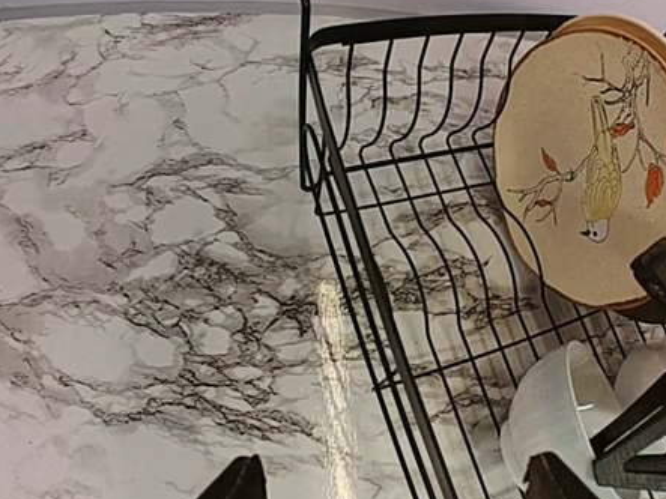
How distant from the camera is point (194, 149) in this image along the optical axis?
1.361 feet

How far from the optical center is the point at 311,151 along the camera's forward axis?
1.394ft

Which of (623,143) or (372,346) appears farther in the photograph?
(372,346)

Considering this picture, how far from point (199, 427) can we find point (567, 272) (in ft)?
0.938

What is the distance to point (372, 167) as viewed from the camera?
426 mm

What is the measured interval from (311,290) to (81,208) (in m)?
0.200

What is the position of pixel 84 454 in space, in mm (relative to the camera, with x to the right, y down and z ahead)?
(-176, 144, 310)

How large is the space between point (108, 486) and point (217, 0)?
0.466 meters

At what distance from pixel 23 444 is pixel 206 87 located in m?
0.336

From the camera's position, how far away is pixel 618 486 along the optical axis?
219mm

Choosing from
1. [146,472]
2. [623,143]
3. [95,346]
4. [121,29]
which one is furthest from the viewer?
[121,29]

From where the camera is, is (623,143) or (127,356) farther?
(127,356)

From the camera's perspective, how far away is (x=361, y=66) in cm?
47.3

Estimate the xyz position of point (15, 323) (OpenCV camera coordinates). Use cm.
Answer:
(-24.4, 5.9, 33.8)

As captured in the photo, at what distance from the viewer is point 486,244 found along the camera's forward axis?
411 mm

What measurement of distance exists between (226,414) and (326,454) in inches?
2.91

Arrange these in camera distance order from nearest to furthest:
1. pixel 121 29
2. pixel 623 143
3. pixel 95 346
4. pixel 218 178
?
pixel 623 143 < pixel 95 346 < pixel 218 178 < pixel 121 29

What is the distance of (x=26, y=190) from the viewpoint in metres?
0.381

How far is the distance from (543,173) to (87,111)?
1.299ft

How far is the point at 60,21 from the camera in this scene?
0.459 metres

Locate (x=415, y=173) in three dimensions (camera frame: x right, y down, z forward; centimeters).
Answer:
(7.1, -6.6, 43.1)

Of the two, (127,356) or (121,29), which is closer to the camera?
(127,356)

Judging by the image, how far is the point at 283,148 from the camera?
42.6 cm
